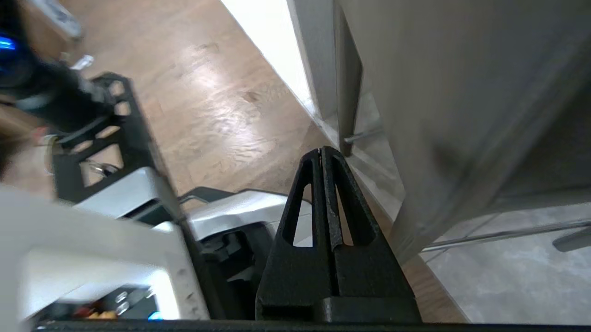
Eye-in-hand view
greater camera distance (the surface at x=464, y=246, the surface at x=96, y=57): surface at x=96, y=57
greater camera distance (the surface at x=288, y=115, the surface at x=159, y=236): surface at x=288, y=115
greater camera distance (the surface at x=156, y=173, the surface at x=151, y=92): surface at x=151, y=92
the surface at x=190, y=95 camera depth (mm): 1121
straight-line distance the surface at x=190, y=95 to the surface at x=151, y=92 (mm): 206
